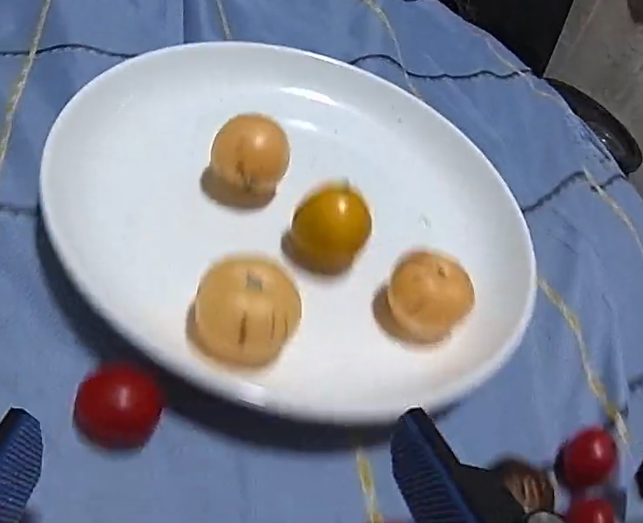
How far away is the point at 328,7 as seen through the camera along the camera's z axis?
1.571 ft

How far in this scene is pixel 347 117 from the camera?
0.348 metres

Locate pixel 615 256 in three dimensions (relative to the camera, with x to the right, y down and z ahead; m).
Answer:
(0.225, -0.005, 0.362)

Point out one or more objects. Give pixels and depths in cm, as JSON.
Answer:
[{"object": "red tomato", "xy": [119, 404], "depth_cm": 16.9}, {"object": "white plate", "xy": [137, 246], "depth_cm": 23.6}]

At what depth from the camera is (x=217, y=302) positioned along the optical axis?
0.193m

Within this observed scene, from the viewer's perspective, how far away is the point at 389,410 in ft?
0.621

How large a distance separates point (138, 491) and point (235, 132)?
0.551ft

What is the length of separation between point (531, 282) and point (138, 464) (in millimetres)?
203

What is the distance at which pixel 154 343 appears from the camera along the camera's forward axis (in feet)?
0.574

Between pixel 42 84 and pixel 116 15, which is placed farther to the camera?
pixel 116 15

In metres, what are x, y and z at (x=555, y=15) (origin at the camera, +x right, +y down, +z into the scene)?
(0.747, -0.738, 1.410)

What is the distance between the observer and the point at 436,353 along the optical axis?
0.245m

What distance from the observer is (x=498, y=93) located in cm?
46.8

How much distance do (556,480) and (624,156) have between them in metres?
1.320

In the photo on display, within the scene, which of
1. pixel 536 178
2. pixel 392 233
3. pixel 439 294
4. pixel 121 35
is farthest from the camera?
pixel 536 178

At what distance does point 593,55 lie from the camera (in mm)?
1461

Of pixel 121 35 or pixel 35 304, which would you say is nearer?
pixel 35 304

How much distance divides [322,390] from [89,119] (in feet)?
0.579
